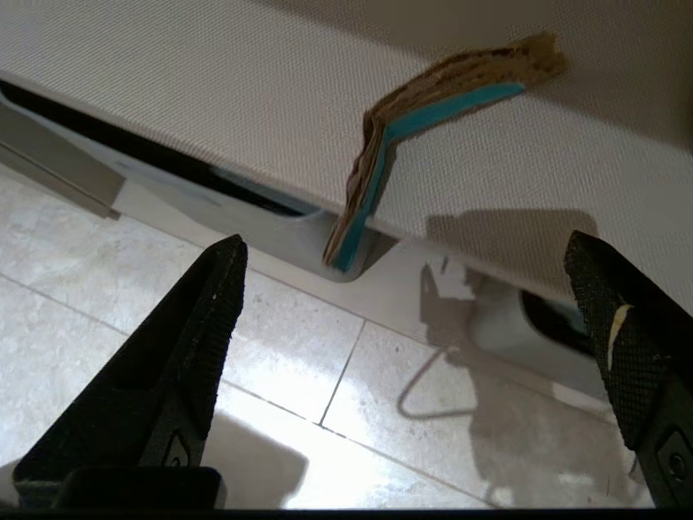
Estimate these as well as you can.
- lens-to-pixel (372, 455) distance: 57 cm
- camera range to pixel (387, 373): 59 cm
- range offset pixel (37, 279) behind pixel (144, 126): 48 cm
